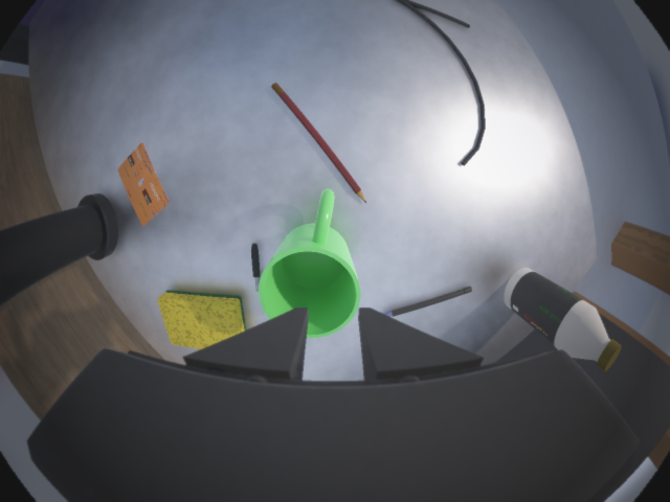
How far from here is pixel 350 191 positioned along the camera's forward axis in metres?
0.228

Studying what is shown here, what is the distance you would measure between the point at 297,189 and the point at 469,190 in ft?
0.598

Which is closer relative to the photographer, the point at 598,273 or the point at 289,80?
the point at 289,80

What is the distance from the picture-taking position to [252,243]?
239 mm

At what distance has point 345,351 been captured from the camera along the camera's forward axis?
0.928 feet

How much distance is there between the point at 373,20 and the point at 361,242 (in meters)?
0.247

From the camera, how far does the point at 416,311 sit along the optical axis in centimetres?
27.0

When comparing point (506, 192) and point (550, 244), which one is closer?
point (506, 192)

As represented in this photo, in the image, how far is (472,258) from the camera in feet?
0.833

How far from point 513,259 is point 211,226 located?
36.5 cm

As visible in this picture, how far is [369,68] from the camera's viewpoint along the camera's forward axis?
0.191 m

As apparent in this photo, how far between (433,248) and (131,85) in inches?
16.49

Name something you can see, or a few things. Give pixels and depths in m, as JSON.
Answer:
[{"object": "mug", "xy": [313, 275], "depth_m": 0.247}, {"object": "sponge", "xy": [201, 317], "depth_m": 0.235}, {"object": "plug", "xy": [255, 264], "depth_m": 0.237}, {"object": "pencil", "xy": [318, 140], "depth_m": 0.206}, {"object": "card", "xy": [142, 185], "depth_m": 0.212}, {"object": "bottle", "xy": [560, 317], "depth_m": 0.169}]

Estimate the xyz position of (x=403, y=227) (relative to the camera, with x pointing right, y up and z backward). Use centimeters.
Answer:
(7.0, 2.4, -24.0)

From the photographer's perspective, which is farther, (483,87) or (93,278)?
(93,278)

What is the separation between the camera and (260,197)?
226 mm

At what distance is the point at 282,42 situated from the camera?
0.178 metres

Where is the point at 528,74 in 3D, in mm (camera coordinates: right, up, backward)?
(254, 232, -185)
